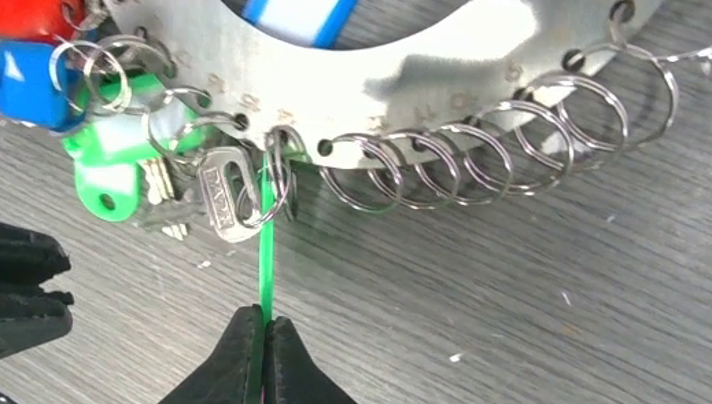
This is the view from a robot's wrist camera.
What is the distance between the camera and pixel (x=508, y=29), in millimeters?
I'd estimate 128mm.
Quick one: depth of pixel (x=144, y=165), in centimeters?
Approximately 16.5cm.
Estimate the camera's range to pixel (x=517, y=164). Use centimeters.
Its depth is about 13.9cm.
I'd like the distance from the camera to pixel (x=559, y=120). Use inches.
It's 5.1in away.
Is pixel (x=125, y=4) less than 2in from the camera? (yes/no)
No
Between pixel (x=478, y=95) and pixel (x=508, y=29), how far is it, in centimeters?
Estimated: 1.4cm.
